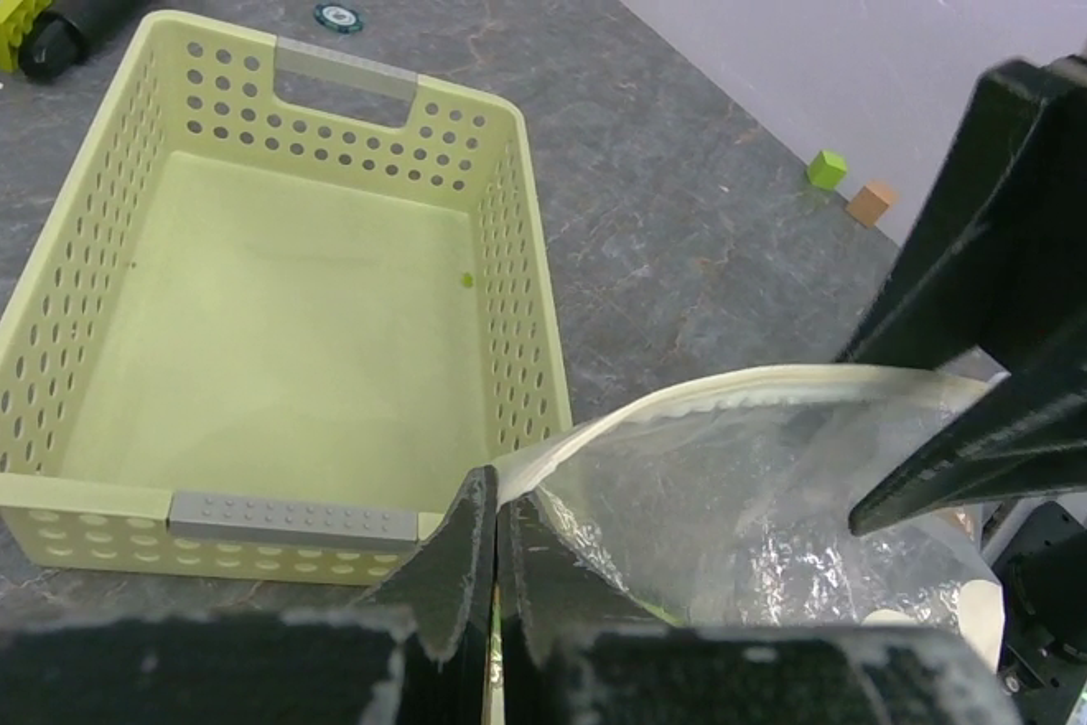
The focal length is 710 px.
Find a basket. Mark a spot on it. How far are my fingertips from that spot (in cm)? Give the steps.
Where the fingertips would meet: pixel (499, 486), depth: about 14.9 cm
Basket: pixel (272, 355), depth: about 36.5 cm
Forward = object depth - fingertip depth = 36.5 - 14.9 = 21.6 cm
Right of the fingertips: about -11.9 cm
Down from the fingertips: about -4.0 cm
Total distance = sqrt(forward^2 + right^2 + down^2) = sqrt(21.6^2 + (-11.9)^2 + (-4.0)^2) = 25.0 cm
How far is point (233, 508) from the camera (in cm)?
22.7
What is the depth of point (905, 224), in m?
0.680
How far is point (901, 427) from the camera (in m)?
0.203
